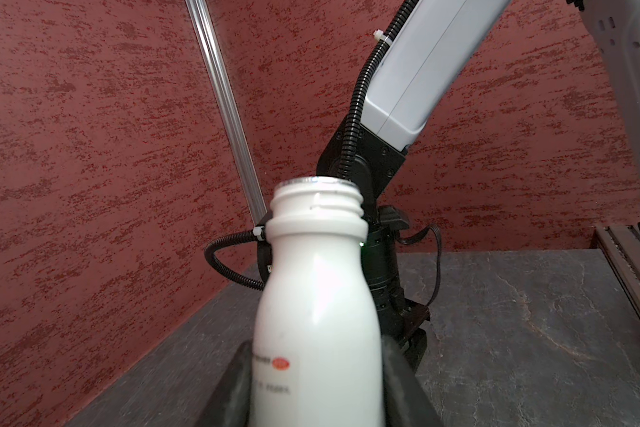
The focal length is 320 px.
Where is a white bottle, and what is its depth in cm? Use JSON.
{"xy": [317, 359], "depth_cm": 7.1}
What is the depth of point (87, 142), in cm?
56.7
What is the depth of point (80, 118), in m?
0.563
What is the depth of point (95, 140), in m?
0.579
